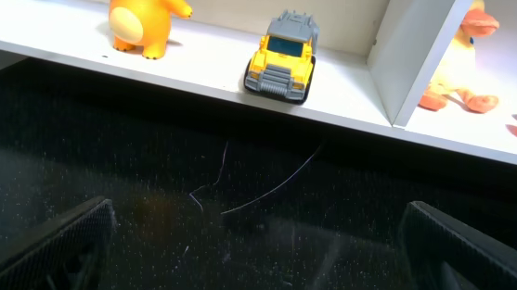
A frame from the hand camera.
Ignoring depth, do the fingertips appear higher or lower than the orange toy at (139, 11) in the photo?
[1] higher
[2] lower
[2] lower

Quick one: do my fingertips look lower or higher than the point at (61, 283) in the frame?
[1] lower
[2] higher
[2] higher

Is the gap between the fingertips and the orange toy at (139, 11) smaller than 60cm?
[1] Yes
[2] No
[1] Yes

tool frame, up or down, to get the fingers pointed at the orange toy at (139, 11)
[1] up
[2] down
[1] up

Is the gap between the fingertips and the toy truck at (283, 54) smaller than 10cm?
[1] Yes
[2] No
[2] No

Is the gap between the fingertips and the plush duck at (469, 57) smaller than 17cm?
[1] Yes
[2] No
[2] No

